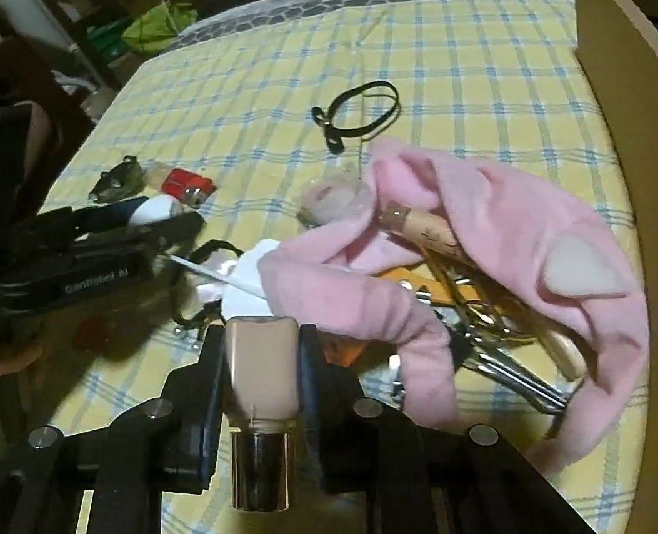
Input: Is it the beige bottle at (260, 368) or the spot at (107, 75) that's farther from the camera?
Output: The spot at (107, 75)
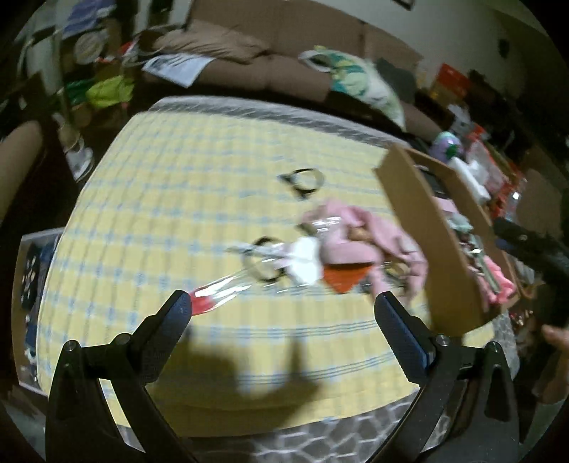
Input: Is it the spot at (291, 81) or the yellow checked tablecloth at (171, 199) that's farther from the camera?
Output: The spot at (291, 81)
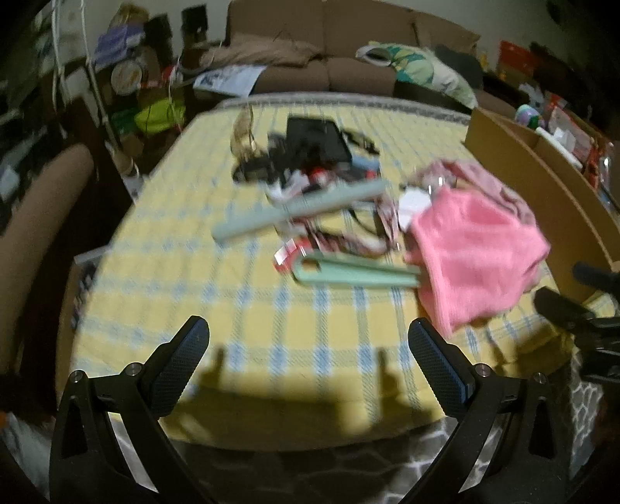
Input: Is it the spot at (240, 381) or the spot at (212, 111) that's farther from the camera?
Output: The spot at (212, 111)
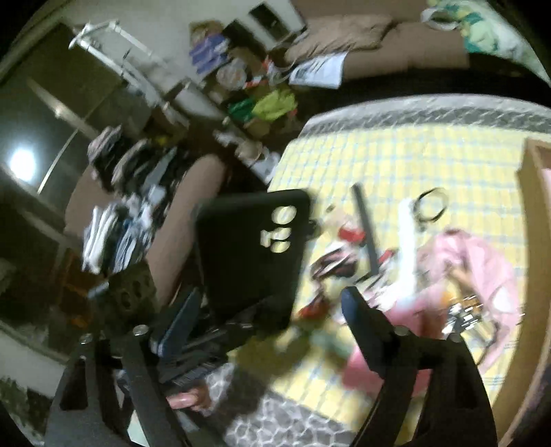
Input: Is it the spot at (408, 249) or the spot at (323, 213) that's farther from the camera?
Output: The spot at (323, 213)
